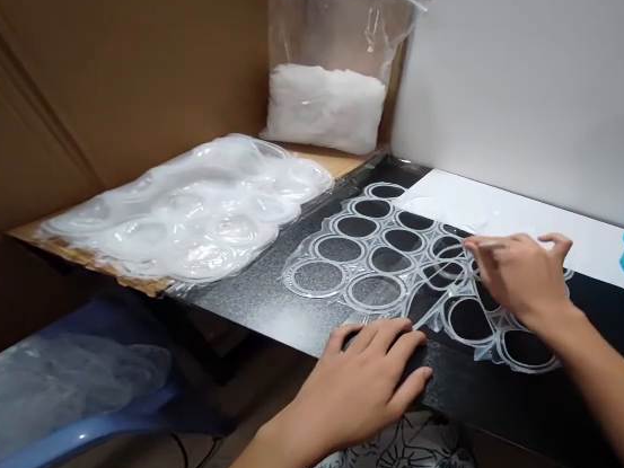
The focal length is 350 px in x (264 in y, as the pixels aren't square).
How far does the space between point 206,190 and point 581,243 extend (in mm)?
562

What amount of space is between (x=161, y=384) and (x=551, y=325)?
0.705m

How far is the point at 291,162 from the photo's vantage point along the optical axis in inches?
23.25

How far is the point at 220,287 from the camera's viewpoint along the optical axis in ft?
1.405

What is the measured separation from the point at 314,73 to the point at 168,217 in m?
0.335

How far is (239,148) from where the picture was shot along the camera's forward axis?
525 mm

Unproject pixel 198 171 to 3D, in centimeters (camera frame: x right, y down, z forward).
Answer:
(-13.3, -10.3, 49.4)

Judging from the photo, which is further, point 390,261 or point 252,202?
point 252,202

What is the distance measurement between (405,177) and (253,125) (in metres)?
0.272

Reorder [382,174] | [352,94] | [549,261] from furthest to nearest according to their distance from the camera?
[382,174]
[352,94]
[549,261]

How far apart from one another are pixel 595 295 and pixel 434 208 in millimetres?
289

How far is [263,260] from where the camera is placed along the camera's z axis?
1.503 feet

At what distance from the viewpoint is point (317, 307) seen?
0.397 metres

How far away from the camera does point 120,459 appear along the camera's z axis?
890 mm

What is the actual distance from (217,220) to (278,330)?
7.82 inches

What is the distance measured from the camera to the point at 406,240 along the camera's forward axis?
48.0cm

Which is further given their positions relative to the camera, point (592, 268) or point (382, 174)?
point (382, 174)

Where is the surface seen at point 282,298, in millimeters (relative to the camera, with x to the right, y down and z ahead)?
(-30, 95, 410)

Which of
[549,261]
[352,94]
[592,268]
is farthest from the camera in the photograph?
[352,94]

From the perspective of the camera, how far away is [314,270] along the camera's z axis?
44.4cm

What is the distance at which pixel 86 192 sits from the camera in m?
0.485

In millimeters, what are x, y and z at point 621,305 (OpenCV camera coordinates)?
(402, 126, 374)
